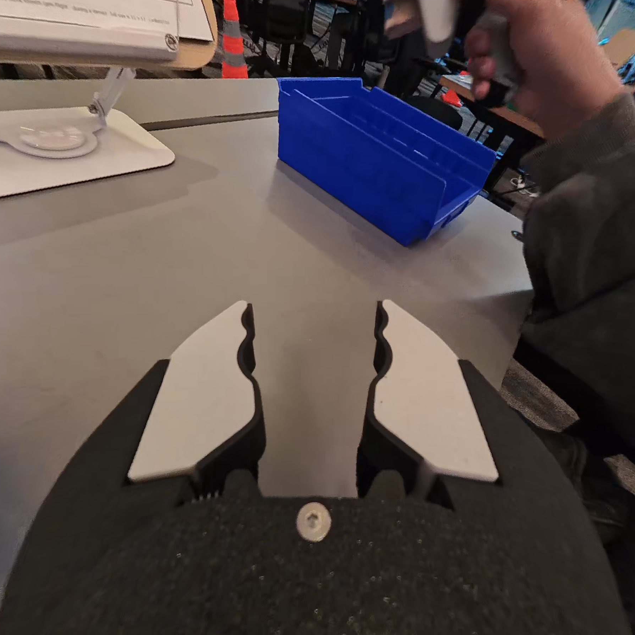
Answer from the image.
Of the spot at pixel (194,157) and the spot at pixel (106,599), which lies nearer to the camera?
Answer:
The spot at pixel (106,599)
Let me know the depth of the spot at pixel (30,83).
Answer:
Roughly 42.5 cm
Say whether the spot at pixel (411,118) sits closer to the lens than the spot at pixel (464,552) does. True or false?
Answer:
False
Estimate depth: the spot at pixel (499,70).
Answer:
Roughly 27.8 cm
